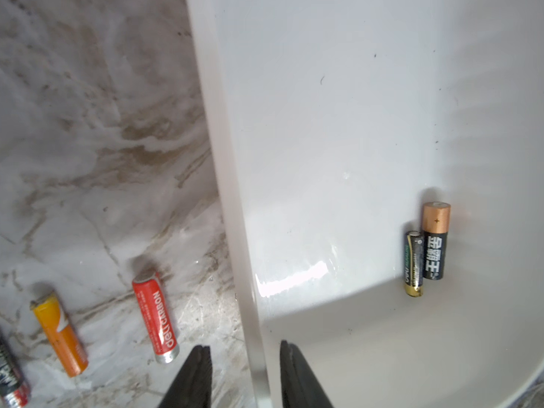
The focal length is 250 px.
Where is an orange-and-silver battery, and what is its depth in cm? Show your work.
Position in the image: (49, 312)
Opposite edges: (41, 298), (80, 373)
Span in pixels = sqrt((80 - 41)**2 + (373 - 298)**2) = 85 px
True span ~ 4.4 cm
Depth = focal length * true span / span in pixels = 250 * 4.4 / 85 = 12.9 cm
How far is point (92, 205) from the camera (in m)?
0.126
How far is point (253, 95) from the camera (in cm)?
13.0
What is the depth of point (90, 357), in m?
0.144
